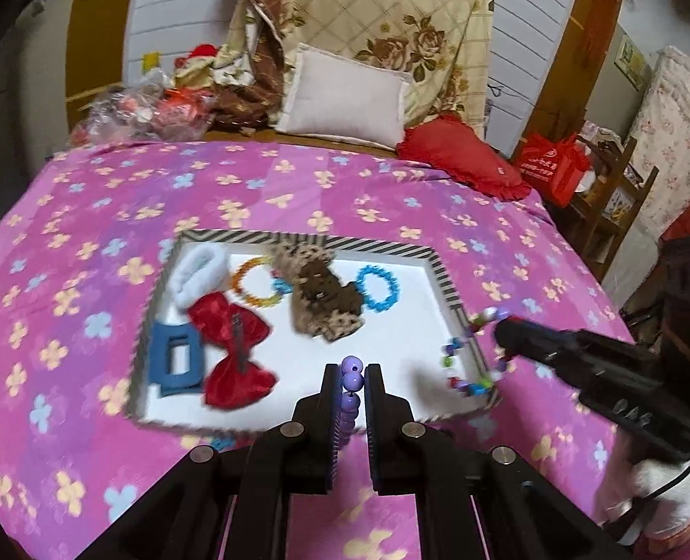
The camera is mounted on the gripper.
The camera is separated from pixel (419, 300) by 35.7 cm.
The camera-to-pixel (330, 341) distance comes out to 28.8 cm.
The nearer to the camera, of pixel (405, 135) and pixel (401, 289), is pixel (401, 289).
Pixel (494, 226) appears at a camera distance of 57.2 cm.
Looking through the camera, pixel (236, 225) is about 37.9 cm away.
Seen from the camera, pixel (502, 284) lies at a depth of 42.8 cm.
